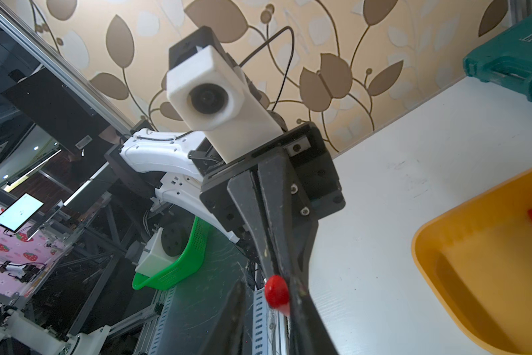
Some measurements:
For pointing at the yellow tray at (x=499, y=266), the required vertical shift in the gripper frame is down.
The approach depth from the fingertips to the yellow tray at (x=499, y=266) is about 15.7 cm.
